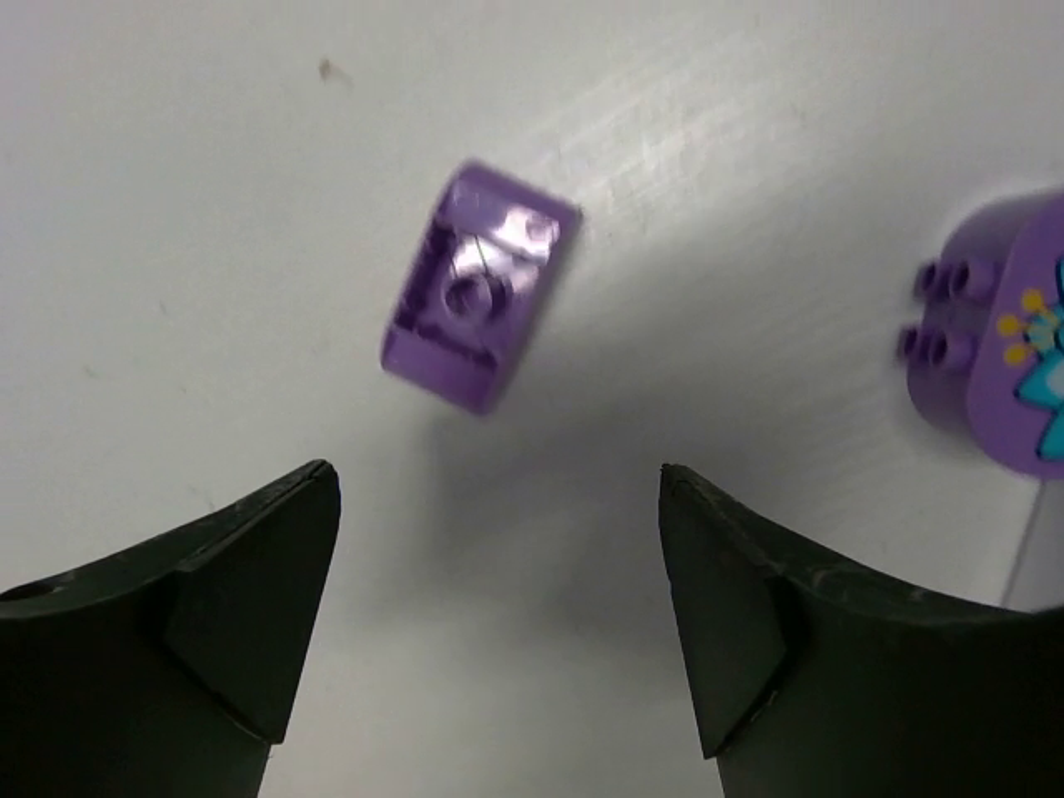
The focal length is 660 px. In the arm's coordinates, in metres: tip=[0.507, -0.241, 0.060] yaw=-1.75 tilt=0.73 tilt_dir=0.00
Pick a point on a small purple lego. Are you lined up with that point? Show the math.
Small purple lego: at (985, 353)
Going straight down, the gripper lands at: (526, 437)
Gap right in the image: about 0.104 m
Gap up in the image: about 0.029 m
Image right, in the arm's axes = (cos(yaw), sin(yaw)) = (cos(-1.75), sin(-1.75)) = (-0.178, -0.984)
Image up, in the arm's axes = (-sin(yaw), cos(yaw)) = (0.984, -0.178)
Move = gap right * image right + gap up * image up = 0.104 * (-0.178, -0.984) + 0.029 * (0.984, -0.178) = (0.010, -0.107) m
Target = tip + move = (0.507, -0.241) + (0.010, -0.107) = (0.517, -0.348) m
Length of the move = sqrt(0.010^2 + (-0.107)^2) = 0.107 m
Lined up (within 0.02 m)? 0.107 >= 0.02, so no
